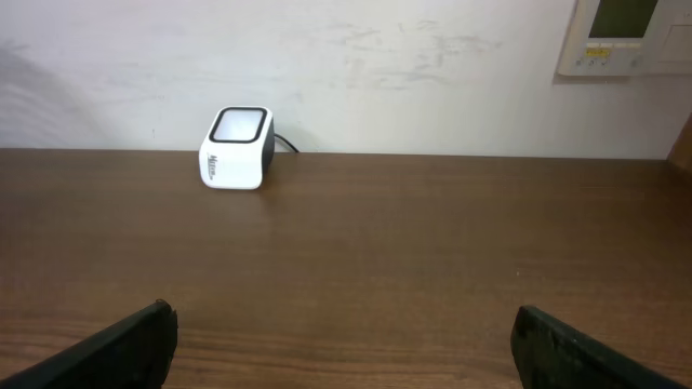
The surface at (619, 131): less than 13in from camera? no
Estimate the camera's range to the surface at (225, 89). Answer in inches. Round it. 23in
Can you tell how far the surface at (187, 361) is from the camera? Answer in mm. 269mm
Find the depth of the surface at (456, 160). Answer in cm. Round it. 61cm
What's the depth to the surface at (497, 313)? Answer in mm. 313mm
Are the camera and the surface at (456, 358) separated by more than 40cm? no
